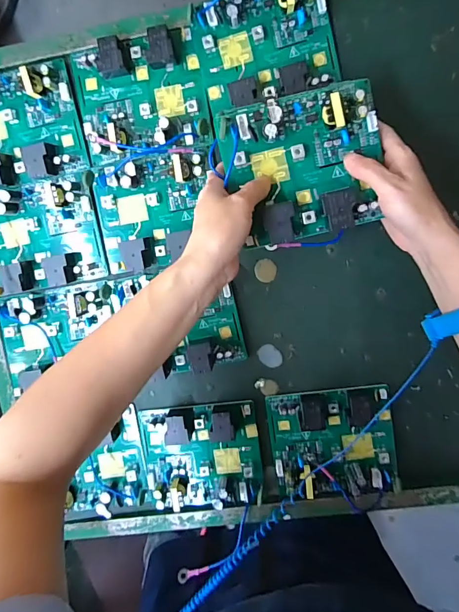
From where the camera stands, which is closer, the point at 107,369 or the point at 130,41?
the point at 107,369

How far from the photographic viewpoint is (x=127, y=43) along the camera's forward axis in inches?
14.85

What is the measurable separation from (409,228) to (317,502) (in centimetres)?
31.4

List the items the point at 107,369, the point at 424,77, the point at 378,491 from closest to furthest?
the point at 107,369 → the point at 424,77 → the point at 378,491

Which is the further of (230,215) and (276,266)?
(276,266)

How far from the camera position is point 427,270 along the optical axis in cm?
31.9

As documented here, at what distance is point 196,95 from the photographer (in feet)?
1.250

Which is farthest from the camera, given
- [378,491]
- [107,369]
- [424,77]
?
[378,491]

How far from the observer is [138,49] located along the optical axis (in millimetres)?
367

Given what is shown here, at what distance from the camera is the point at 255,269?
416mm

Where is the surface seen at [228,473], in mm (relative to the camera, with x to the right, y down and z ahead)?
(-2, 185, 460)

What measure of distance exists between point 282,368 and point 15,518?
0.890ft

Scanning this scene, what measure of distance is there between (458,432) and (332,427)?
5.28 inches

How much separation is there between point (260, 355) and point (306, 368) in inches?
2.04

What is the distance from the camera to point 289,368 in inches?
17.15

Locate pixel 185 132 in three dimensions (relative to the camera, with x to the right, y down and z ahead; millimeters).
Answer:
(-46, -178, 388)

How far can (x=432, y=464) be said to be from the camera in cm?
44.9

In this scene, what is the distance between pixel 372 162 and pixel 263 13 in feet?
0.632

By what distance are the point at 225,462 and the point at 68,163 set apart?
0.368 meters

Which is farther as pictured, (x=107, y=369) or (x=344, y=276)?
(x=344, y=276)

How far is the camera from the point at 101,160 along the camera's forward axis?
405 millimetres

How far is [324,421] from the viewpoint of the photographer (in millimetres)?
428

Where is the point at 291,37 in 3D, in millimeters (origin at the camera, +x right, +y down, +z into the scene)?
(60, -260, 358)
